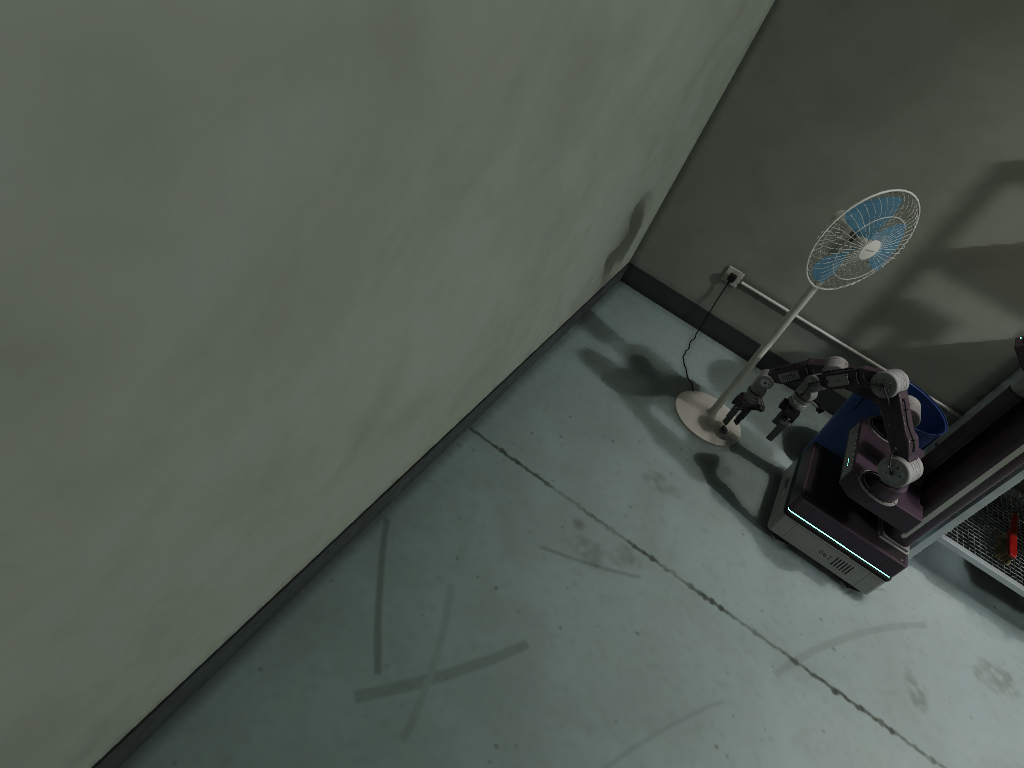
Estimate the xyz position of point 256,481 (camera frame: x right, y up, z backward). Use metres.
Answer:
(-0.448, -0.171, -1.140)

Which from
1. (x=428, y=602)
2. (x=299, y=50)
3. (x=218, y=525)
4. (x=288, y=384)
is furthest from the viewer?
(x=428, y=602)

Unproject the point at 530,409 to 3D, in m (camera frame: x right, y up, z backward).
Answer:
(0.073, -0.101, -2.580)

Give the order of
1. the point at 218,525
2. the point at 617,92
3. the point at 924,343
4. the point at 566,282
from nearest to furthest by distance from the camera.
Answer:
the point at 218,525 < the point at 617,92 < the point at 566,282 < the point at 924,343

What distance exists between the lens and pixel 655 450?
2.663m

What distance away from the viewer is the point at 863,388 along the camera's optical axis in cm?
243.1

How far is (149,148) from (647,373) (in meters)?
2.637

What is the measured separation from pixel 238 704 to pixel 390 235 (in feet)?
3.926

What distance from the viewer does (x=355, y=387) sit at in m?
1.271

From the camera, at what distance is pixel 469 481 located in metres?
2.225

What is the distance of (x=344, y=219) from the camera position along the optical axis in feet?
2.914

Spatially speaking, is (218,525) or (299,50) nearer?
(299,50)

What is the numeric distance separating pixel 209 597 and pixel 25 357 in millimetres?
831

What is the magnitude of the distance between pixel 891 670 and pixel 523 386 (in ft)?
5.459

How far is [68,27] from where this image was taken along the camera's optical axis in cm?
45.1

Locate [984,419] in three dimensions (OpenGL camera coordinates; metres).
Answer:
(1.532, -0.115, -2.110)

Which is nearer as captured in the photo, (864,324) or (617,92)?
(617,92)

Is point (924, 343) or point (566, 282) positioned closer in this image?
point (566, 282)

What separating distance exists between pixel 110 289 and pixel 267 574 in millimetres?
1023

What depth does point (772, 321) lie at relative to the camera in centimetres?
324.3

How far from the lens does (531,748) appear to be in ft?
5.525

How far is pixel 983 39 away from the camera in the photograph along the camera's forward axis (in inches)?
93.32

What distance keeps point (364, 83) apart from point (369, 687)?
57.04 inches
